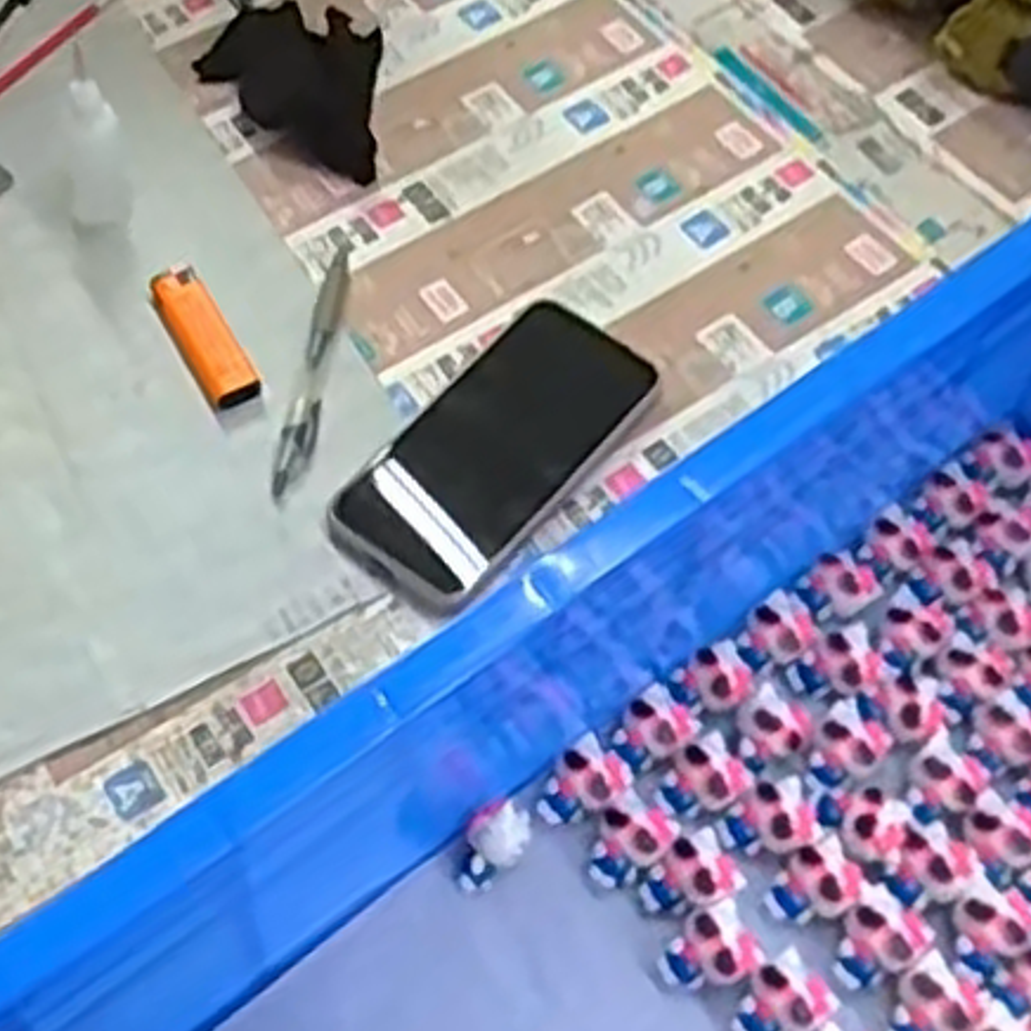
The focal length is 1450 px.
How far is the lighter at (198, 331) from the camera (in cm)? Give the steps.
Edge pixels: (162, 272), (243, 405)
Physical size across the line of sight ≈ 7.4 cm
Size in pixels = √((243 − 162)² + (405 − 272)²) = 156 px
Depth = focal length × physical size / size in pixels = 1450 × 7.4 / 156 = 68.8 cm
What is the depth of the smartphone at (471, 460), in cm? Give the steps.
Edge pixels: (373, 573), (612, 336)
Physical size across the line of sight ≈ 15.3 cm
Size in pixels = √((612 − 373)² + (573 − 336)²) = 337 px
Depth = focal length × physical size / size in pixels = 1450 × 15.3 / 337 = 65.8 cm
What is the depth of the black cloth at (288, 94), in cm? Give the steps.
Edge pixels: (192, 67), (380, 67)
Physical size across the line of sight ≈ 10.2 cm
Size in pixels = 380 − 192 = 188 px
Depth = focal length × physical size / size in pixels = 1450 × 10.2 / 188 = 78.7 cm
